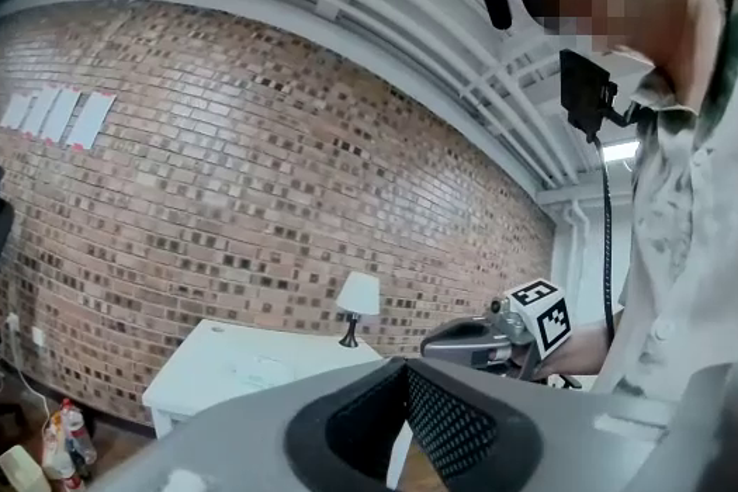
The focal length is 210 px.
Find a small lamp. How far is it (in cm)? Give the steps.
Pixel: (359, 297)
Edge pixels: (343, 309), (378, 309)
Size in pixels = 378 - 343 = 35 px
Actual size: about 16.2 cm
Distance from the camera = focal length * actual size / size in pixels = 210 * 16.2 / 35 = 97.2 cm
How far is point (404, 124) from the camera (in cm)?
122.7
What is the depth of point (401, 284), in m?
1.262
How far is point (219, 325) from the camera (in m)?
0.721
